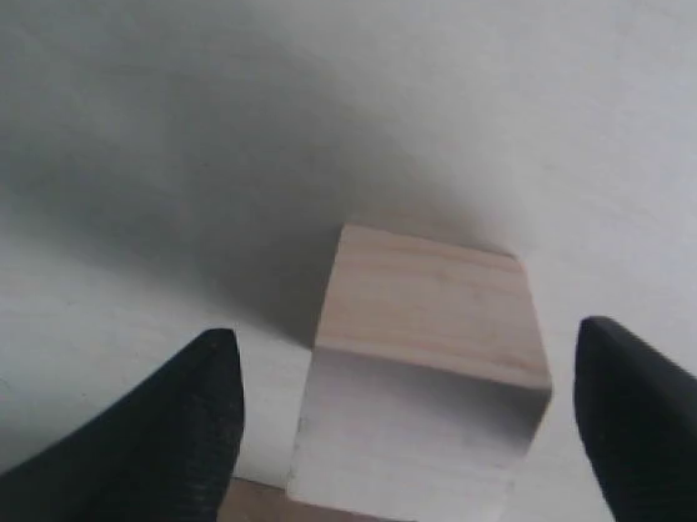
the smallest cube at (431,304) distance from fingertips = 15mm
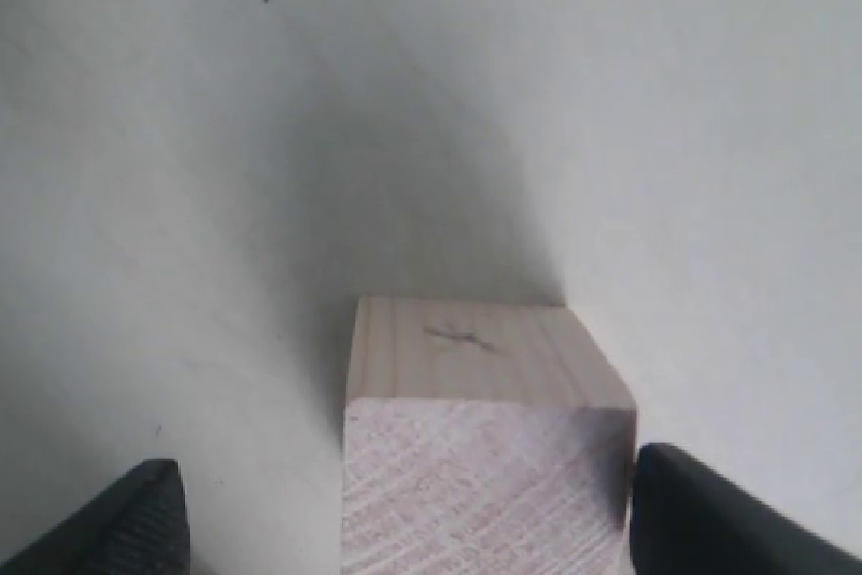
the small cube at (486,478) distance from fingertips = 14mm
